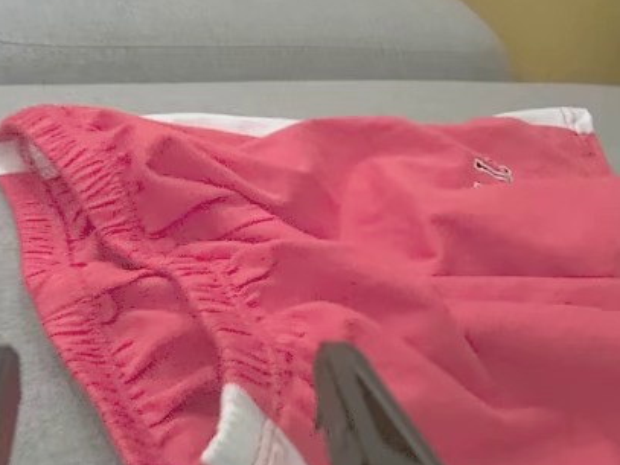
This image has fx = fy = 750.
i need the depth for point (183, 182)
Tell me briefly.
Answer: Estimated at 25.0 cm.
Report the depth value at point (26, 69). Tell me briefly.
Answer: Approximately 53.3 cm.
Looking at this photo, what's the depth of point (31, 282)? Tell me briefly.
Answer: Roughly 22.7 cm from the viewpoint.
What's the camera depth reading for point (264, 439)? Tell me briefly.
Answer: Depth: 17.5 cm.
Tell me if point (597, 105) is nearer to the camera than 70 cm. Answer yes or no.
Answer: Yes.
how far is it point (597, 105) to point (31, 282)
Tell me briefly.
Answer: 43.3 cm
